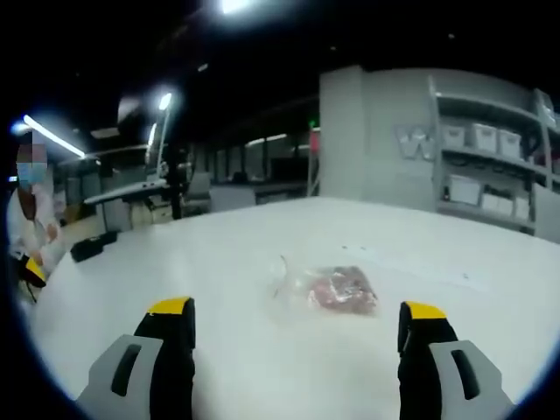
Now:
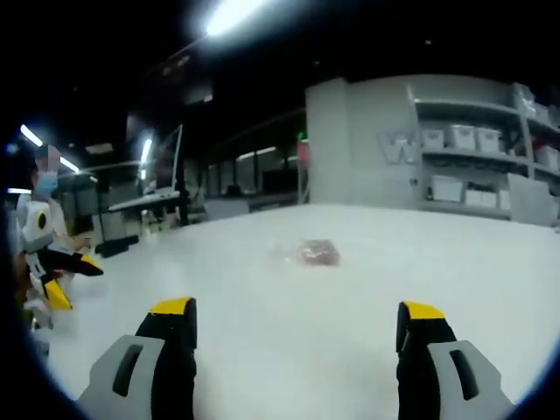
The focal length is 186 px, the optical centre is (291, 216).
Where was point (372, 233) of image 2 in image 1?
[405, 247]
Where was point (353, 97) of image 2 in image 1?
[369, 87]
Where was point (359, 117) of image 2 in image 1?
[375, 108]
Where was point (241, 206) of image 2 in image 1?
[246, 195]
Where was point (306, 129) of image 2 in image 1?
[319, 117]
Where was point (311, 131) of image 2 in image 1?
[324, 119]
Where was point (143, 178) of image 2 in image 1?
[148, 162]
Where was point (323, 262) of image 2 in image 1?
[352, 311]
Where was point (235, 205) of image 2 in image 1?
[241, 193]
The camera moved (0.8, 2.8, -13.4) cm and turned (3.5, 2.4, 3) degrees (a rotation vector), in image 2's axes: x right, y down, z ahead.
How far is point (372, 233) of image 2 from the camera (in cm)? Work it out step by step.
Same point in image 1: (405, 247)
Lens distortion: too large to triangulate
Depth by eye ≈ 47.6 cm
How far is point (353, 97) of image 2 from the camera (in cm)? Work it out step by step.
Same point in image 1: (369, 87)
Lens distortion: too large to triangulate
Depth by eye ≈ 263.7 cm
